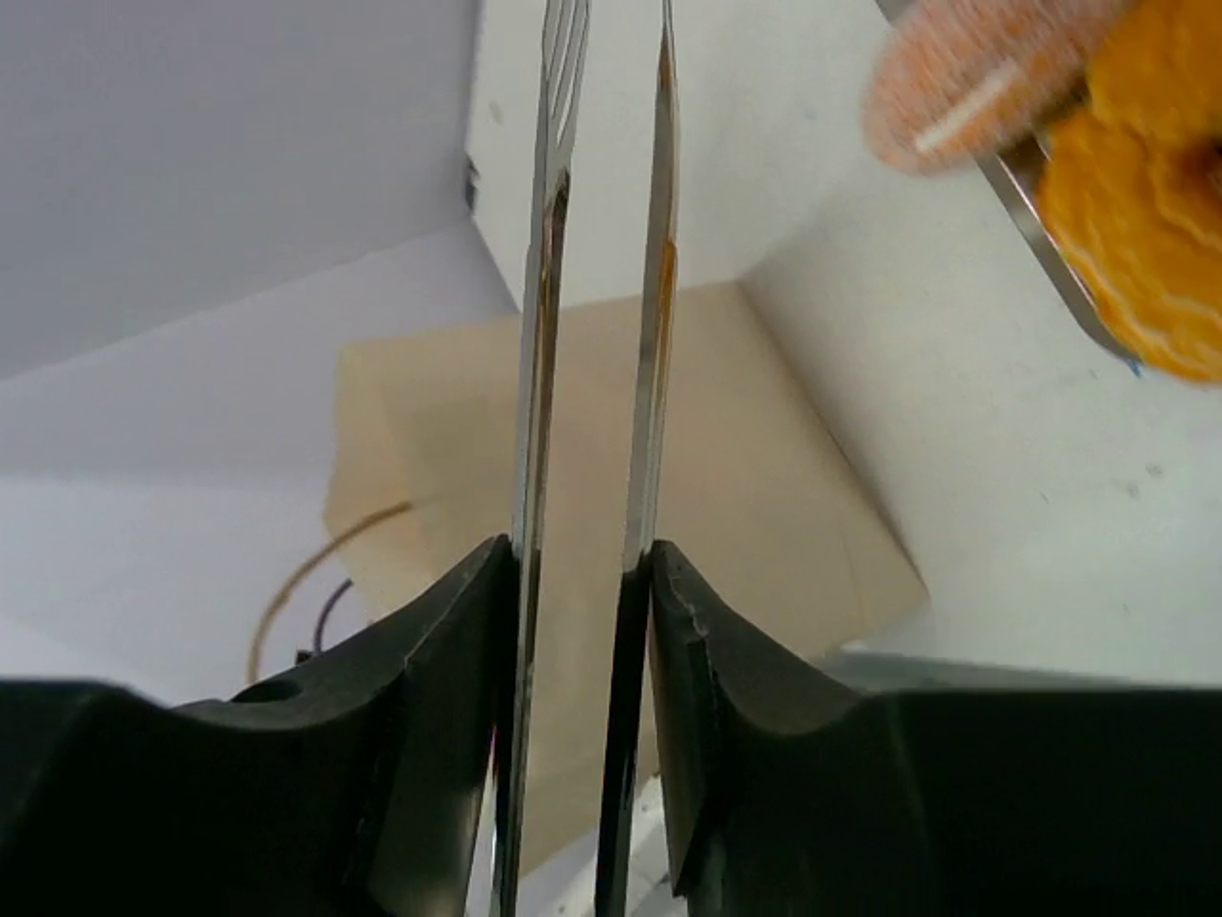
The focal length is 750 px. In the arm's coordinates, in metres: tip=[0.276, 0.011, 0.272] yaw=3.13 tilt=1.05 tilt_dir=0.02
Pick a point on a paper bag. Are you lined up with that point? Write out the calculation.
Paper bag: pixel (766, 507)
Spot straight below the gripper: right of the image
Gap right in the image ≈ -0.105 m
Gap up in the image ≈ -0.242 m
Image right, in the arm's axes = (cos(yaw), sin(yaw)) = (cos(3.13), sin(3.13)) = (-1.000, 0.012)
Image up, in the arm's axes = (-sin(yaw), cos(yaw)) = (-0.012, -1.000)
Move = gap right * image right + gap up * image up = -0.105 * (-1.000, 0.012) + (-0.242) * (-0.012, -1.000) = (0.108, 0.241) m
Target = tip + move = (0.276, 0.011) + (0.108, 0.241) = (0.384, 0.252) m
Length of the move = sqrt(0.108^2 + 0.241^2) = 0.264 m
Lined up (within 0.02 m)? 0.264 >= 0.02, so no
